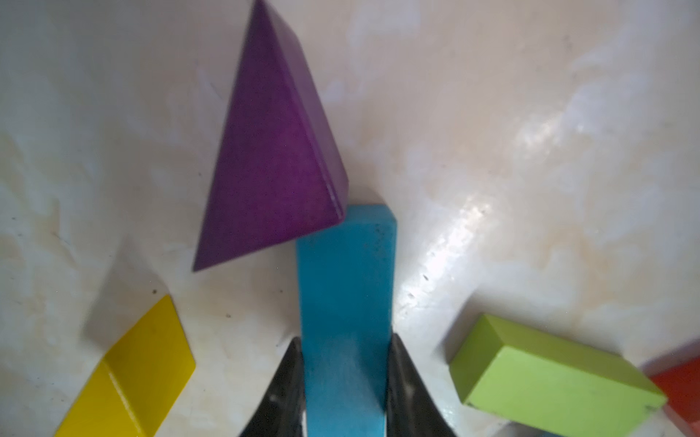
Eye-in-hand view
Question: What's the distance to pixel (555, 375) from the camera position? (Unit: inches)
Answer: roughly 3.3 inches

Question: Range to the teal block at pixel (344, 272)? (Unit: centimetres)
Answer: roughly 7.5 centimetres

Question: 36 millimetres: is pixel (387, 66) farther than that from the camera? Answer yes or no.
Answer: yes

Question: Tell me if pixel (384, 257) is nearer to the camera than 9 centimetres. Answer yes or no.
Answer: yes

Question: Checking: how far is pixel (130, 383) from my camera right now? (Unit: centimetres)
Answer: roughly 8.4 centimetres

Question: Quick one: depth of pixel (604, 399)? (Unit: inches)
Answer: roughly 3.4 inches

